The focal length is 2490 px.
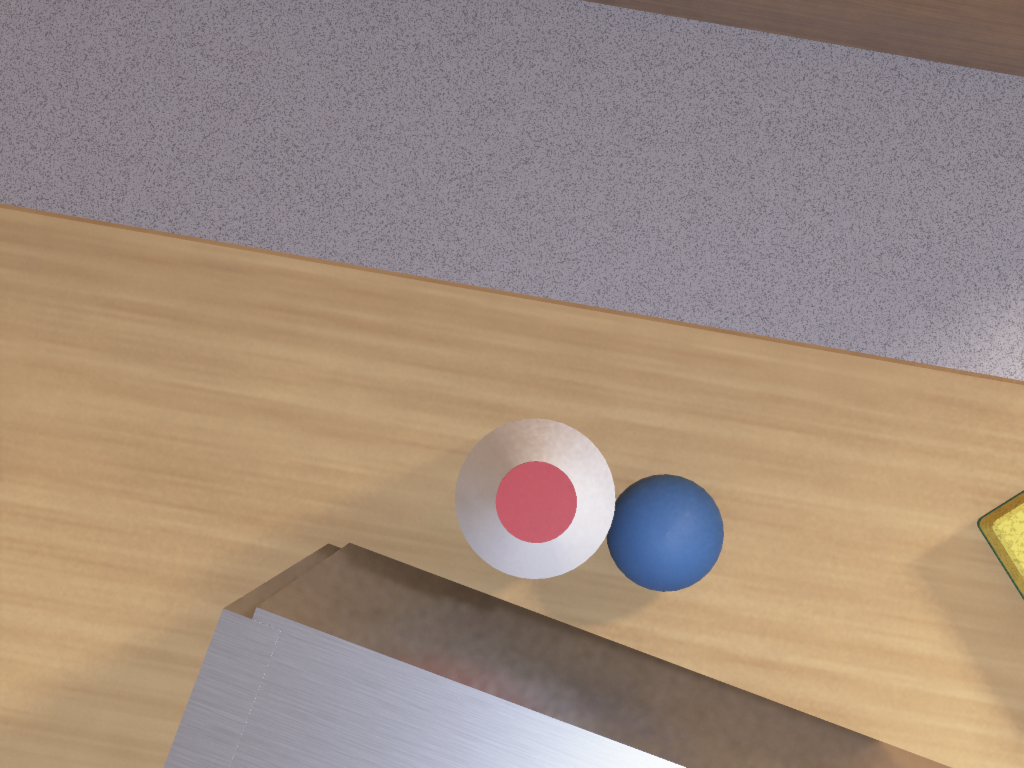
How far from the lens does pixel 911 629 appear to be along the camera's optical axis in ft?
3.536

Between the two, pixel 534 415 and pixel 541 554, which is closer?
pixel 541 554

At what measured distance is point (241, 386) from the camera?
108.0 cm

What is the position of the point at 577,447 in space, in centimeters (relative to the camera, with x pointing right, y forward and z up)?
(2.5, 95.6, -2.4)

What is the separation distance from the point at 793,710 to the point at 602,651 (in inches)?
4.50

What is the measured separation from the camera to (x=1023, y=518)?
1.041 meters

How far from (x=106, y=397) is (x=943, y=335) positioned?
92.9cm

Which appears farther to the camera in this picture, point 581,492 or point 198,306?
point 198,306

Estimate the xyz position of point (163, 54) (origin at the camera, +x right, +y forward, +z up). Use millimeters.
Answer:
(-261, 1866, 247)

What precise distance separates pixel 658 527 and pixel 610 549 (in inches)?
1.14

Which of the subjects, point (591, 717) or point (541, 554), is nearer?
point (591, 717)

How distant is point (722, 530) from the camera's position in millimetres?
1047

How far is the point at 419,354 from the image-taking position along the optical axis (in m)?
1.080

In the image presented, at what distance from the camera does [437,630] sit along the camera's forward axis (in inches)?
32.14

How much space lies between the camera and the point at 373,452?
1.079m

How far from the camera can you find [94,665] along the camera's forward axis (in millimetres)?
1077

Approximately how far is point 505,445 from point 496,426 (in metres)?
0.127

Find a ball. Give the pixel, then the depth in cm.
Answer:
(665, 533), 102.9 cm
